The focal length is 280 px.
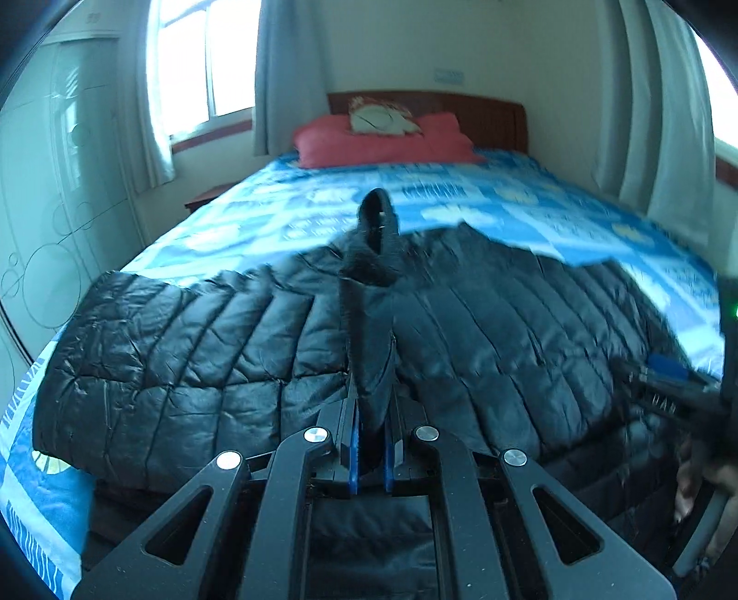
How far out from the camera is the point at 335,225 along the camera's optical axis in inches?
19.35

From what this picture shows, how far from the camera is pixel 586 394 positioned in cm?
16.6

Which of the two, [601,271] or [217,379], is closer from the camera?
[217,379]

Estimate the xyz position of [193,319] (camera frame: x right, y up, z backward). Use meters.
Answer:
(-0.195, -0.011, -0.264)

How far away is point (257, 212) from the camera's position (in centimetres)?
61.3

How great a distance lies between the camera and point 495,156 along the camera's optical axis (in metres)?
1.202

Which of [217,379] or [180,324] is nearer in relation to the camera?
[217,379]

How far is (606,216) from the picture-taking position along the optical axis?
56.9cm

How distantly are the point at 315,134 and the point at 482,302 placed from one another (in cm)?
125.2

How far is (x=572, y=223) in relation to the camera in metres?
0.496

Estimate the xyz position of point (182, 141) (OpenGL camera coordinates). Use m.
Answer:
(-1.289, 1.138, -1.352)

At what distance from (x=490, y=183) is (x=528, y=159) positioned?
31.89 inches

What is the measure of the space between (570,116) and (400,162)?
34.27 inches

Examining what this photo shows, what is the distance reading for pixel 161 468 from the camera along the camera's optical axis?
0.423 ft

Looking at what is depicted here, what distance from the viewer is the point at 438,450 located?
6.8 centimetres

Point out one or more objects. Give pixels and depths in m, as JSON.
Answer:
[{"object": "bed", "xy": [508, 203], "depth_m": 0.577}, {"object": "jacket", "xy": [185, 351], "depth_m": 0.222}]

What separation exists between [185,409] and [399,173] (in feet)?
2.953

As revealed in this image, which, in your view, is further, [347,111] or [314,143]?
[347,111]
